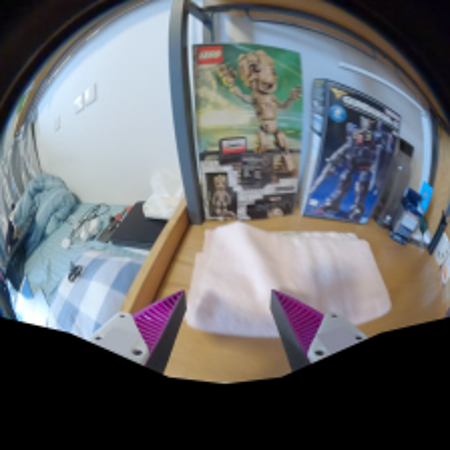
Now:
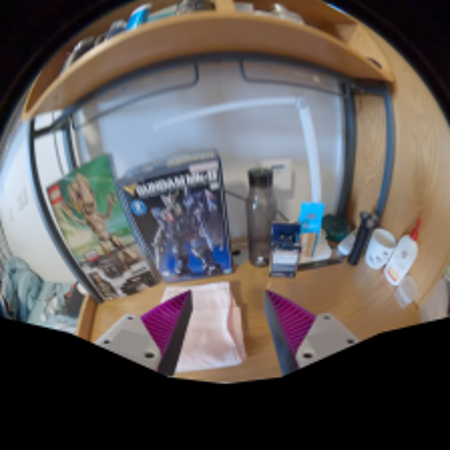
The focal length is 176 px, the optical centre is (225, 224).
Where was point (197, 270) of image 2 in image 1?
[344, 208]
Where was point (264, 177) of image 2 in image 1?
[410, 147]
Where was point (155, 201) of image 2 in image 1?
[354, 117]
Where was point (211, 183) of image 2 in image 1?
[394, 130]
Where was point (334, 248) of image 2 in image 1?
[422, 234]
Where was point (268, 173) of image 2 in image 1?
[411, 147]
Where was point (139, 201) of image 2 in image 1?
[341, 108]
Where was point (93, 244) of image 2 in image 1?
[247, 130]
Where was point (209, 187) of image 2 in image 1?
[392, 132]
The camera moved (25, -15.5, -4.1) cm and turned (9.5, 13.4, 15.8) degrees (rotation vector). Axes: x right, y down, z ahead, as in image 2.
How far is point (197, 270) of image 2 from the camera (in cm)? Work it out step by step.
In image 1: (344, 208)
Lens distortion: too large to triangulate
Estimated depth ~ 43.6 cm
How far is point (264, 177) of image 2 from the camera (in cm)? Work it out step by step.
In image 1: (410, 147)
Lens distortion: too large to triangulate
Estimated depth ~ 35.2 cm
